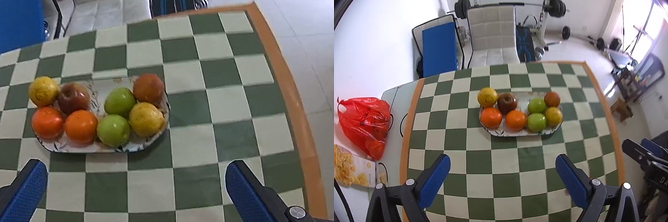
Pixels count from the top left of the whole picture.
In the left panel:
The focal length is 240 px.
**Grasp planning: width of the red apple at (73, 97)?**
61 mm

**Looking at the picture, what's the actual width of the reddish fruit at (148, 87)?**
55 mm

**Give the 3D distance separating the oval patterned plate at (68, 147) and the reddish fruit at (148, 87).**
184 mm

